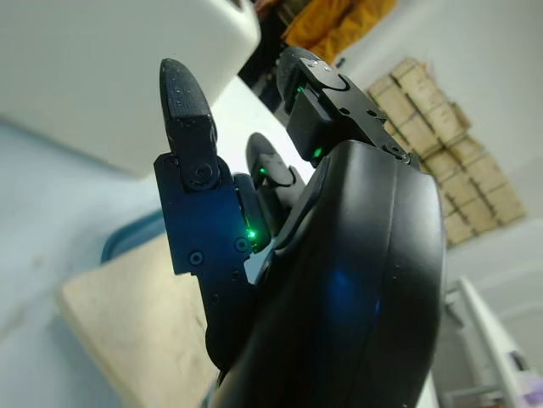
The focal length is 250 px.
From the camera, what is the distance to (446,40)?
8.441ft

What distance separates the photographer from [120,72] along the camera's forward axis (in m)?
0.182

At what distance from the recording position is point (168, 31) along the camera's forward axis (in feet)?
0.546

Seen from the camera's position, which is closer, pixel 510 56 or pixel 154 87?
pixel 154 87

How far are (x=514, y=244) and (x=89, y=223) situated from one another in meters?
3.789

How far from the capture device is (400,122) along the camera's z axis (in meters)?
2.895

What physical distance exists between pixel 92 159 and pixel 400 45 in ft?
11.501

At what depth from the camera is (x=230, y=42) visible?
0.179m

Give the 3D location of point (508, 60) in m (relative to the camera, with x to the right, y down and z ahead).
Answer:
(2.362, -1.329, 2.354)

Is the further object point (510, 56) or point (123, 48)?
point (510, 56)

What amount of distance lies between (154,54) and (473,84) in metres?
3.433

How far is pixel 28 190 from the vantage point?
182 mm

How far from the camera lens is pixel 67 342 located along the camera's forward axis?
15.1 centimetres

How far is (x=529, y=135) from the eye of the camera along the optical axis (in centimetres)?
245.8

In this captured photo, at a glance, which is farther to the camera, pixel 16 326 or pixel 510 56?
pixel 510 56

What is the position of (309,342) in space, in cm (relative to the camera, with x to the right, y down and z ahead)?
(0.9, 2.8, 5.0)

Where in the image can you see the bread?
(140, 332)
